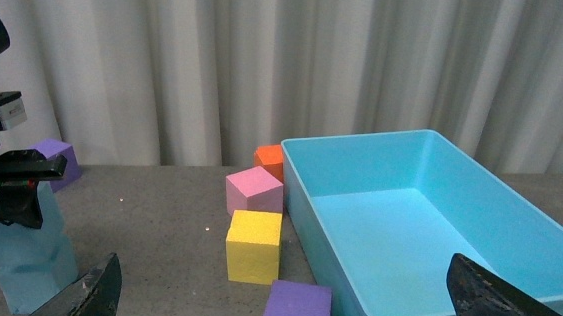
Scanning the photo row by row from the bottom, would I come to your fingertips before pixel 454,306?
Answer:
No.
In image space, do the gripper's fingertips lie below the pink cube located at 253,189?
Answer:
Yes.
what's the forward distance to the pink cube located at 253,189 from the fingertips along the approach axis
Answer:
About 36.8 cm.
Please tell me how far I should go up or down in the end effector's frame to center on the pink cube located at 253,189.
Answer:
Down: 20.9 cm.
